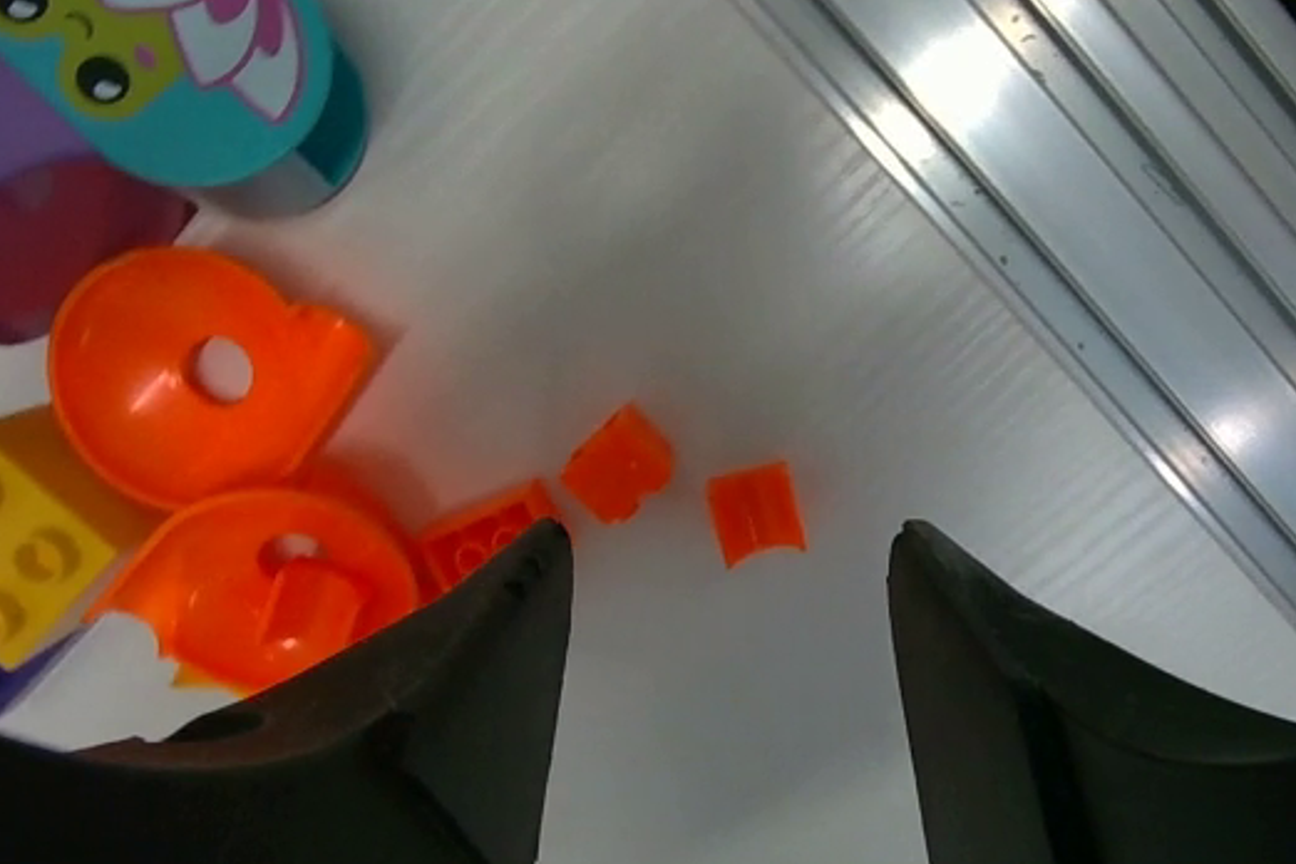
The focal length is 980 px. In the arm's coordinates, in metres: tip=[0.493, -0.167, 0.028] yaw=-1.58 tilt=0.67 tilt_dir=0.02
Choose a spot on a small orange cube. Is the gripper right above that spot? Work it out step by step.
Small orange cube: pixel (756, 507)
Where the gripper would land: (736, 482)
Offset right in the picture ≈ 0.004 m
Offset up in the picture ≈ -0.005 m
Picture right, in the arm's axes = (cos(yaw), sin(yaw)) = (cos(-1.58), sin(-1.58)) = (-0.009, -1.000)
Picture up, in the arm's axes = (-sin(yaw), cos(yaw)) = (1.000, -0.009)
Move = offset right · picture right + offset up · picture up = 0.004 · (-0.009, -1.000) + (-0.005) · (1.000, -0.009) = (-0.005, -0.004) m
Target = tip + move = (0.493, -0.167) + (-0.005, -0.004) = (0.488, -0.171) m
Length of the move = √((-0.005)² + (-0.004)²) = 0.006 m
Lined up (within 0.02 m)? 0.006 < 0.02, so yes
